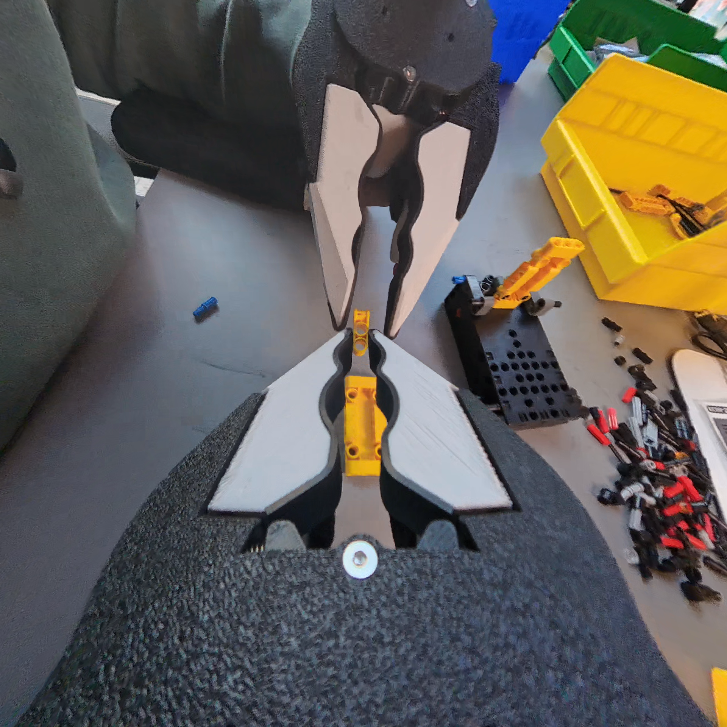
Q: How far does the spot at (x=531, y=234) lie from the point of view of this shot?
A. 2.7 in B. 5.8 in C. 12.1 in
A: C. 12.1 in
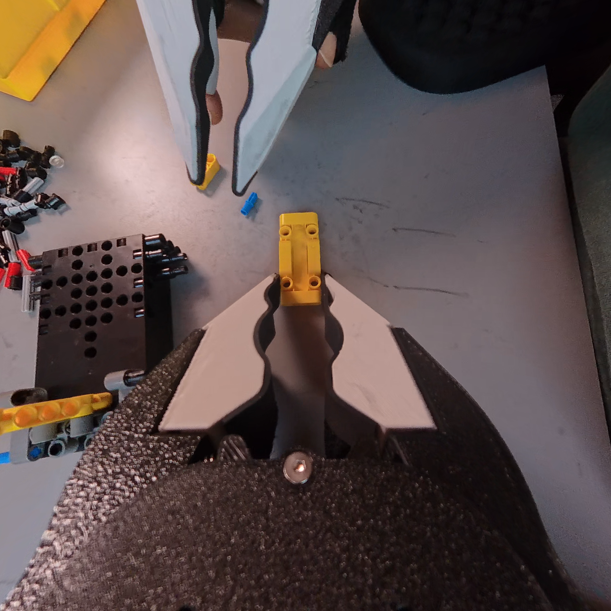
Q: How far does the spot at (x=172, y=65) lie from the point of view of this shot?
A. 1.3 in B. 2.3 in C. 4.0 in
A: C. 4.0 in
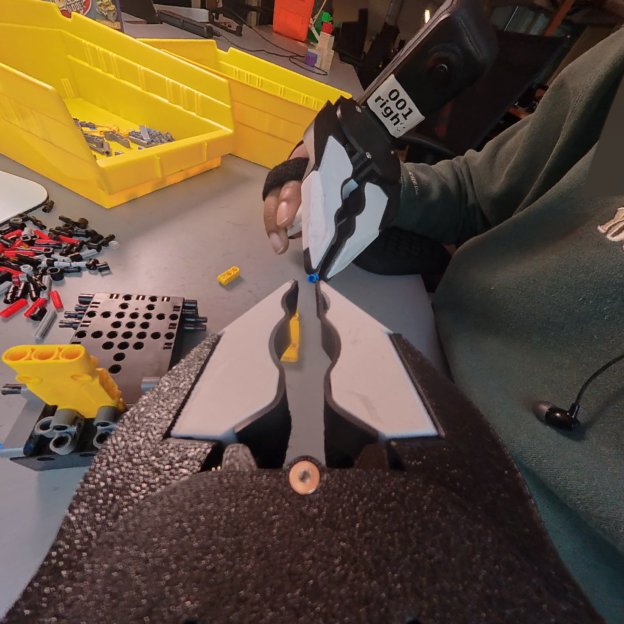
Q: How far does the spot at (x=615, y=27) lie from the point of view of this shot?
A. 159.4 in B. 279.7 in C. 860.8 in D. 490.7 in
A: A. 159.4 in
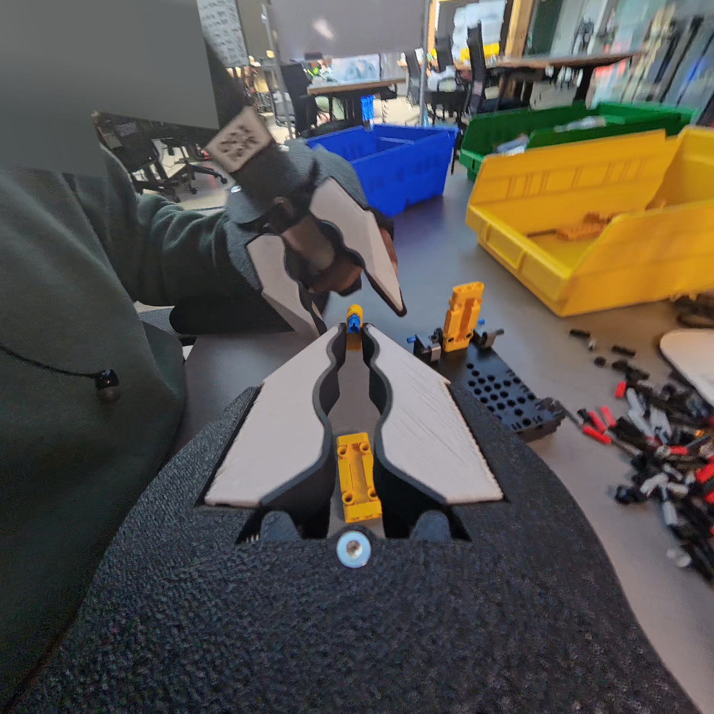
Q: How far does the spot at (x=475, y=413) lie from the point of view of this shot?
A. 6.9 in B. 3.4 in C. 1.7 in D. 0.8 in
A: B. 3.4 in
